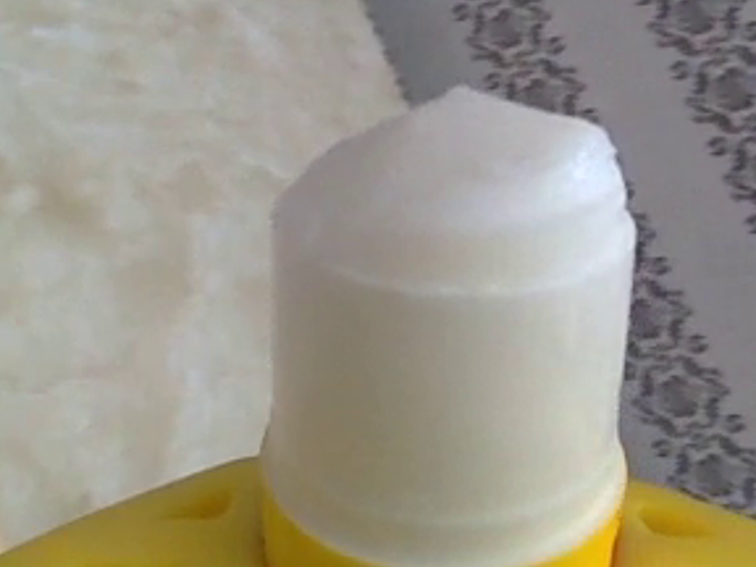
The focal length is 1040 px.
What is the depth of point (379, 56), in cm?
76.3
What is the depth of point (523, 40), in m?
0.785
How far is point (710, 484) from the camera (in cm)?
72.8
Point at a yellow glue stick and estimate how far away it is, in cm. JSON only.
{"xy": [442, 465], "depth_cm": 6.2}
